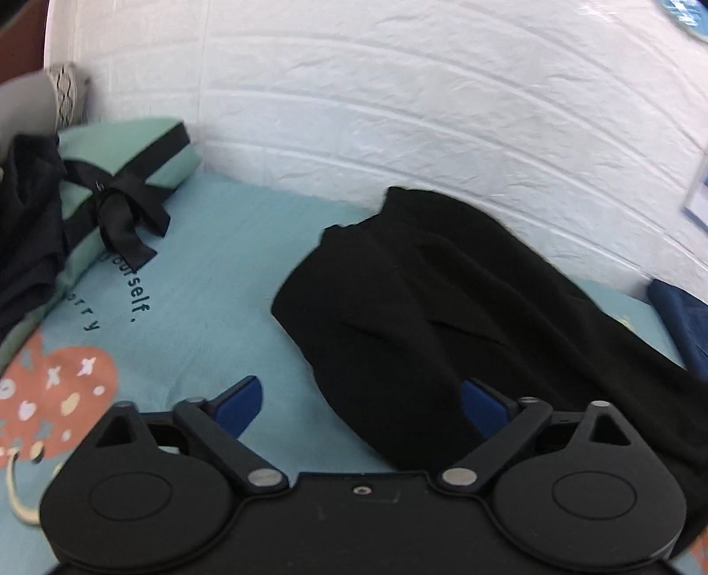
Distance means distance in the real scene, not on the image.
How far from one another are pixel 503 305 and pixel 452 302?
0.04 metres

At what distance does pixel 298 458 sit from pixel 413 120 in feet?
1.12

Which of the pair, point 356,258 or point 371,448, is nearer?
point 371,448

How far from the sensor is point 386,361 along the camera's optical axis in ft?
0.55

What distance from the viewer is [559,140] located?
292 millimetres

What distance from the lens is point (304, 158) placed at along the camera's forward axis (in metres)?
0.38

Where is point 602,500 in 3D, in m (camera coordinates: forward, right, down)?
(0.042, 0.047, 0.039)

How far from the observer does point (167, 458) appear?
58 millimetres

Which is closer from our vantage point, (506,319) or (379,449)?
(379,449)

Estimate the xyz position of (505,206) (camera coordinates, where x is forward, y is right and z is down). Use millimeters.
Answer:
(364, 175, -117)

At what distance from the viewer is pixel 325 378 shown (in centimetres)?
18.1

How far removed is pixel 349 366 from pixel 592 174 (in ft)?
1.20

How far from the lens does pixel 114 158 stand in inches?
9.26

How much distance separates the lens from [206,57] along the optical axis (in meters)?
0.30

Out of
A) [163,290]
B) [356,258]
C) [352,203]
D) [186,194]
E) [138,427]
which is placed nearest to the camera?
[138,427]

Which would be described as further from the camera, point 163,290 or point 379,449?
point 163,290

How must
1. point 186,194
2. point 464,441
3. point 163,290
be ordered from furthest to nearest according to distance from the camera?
point 186,194 → point 163,290 → point 464,441

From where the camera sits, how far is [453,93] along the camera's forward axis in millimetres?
292

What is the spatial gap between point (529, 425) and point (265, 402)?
0.488 ft

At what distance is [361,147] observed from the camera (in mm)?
357

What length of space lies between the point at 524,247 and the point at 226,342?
0.863ft

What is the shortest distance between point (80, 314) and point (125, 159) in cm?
16.2

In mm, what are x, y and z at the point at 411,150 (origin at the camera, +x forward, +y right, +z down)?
(347, 57, -174)
